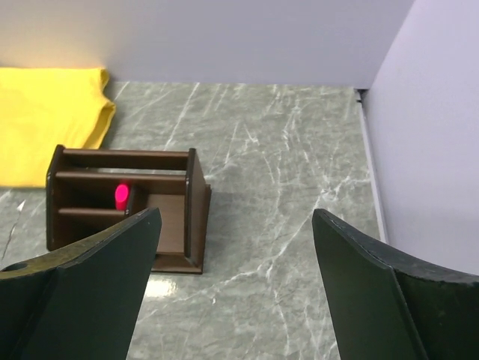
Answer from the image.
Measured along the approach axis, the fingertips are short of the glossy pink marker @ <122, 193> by 14 centimeters.
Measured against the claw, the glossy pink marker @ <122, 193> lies left.
